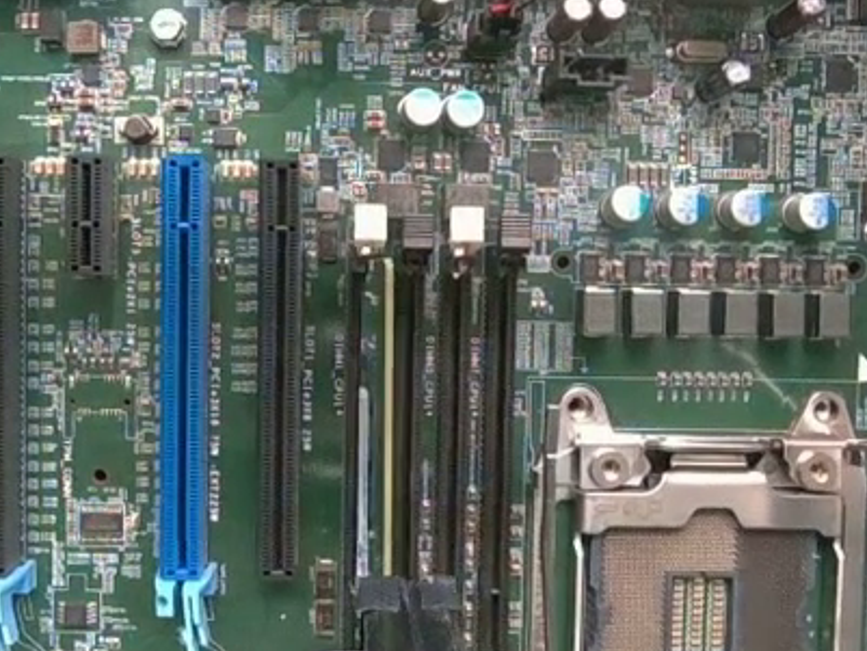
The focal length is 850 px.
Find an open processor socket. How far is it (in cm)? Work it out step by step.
Position in the image: (703, 582)
Endpoints: (575, 562), (865, 570)
Size in pixels = √((865 − 575)² + (570 − 562)²) = 290 px
Actual size ≈ 6.7 cm
Depth = focal length × actual size ÷ size in pixels = 850 × 6.7 ÷ 290 = 19.6 cm
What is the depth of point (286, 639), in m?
0.192
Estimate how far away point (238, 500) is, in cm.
19.0
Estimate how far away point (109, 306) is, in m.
0.189
